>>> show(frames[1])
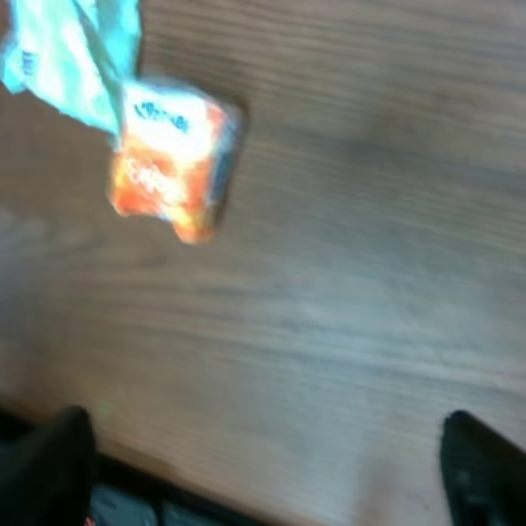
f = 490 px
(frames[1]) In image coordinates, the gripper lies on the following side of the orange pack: right.
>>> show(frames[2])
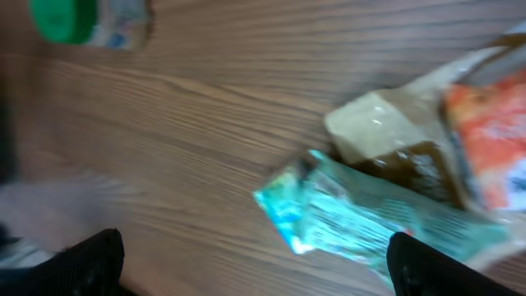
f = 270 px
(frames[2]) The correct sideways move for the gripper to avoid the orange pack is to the left.
